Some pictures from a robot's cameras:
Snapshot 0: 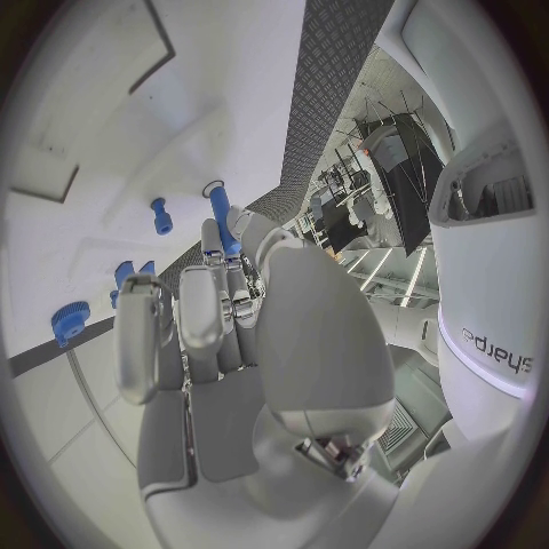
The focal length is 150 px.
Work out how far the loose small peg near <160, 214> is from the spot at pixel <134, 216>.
0.9 inches
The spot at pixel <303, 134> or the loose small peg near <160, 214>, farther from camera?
The spot at pixel <303, 134>
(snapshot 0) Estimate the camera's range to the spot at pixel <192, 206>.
5.2 inches
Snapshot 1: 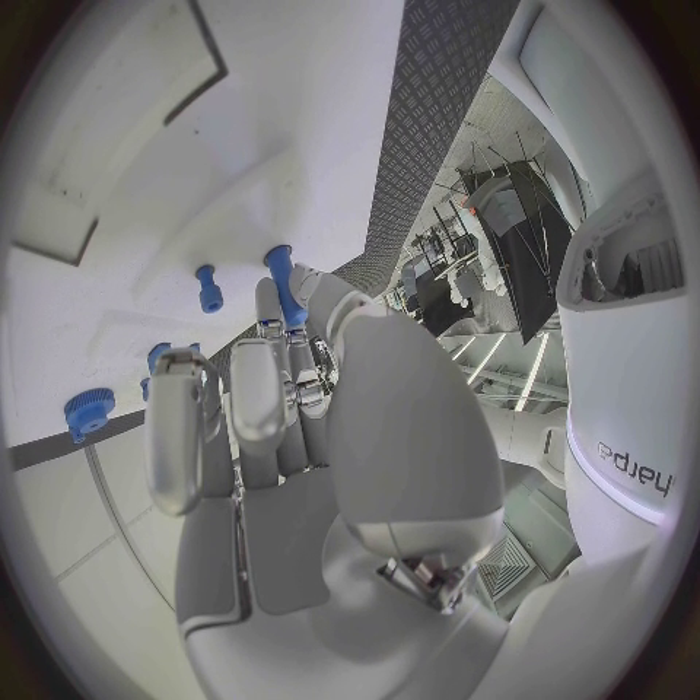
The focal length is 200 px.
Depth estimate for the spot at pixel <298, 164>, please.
3.0 inches
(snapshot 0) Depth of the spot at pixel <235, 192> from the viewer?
6.4 inches
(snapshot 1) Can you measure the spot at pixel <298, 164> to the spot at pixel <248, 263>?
2.5 inches
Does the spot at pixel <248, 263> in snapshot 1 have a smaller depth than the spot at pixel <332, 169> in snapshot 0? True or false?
True
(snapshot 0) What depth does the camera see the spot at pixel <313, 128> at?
5.4 inches
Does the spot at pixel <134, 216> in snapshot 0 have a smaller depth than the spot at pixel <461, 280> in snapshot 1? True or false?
True
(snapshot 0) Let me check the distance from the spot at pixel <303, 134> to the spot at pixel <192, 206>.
5.2 inches
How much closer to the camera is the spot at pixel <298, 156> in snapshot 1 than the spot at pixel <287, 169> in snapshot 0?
5.1 inches
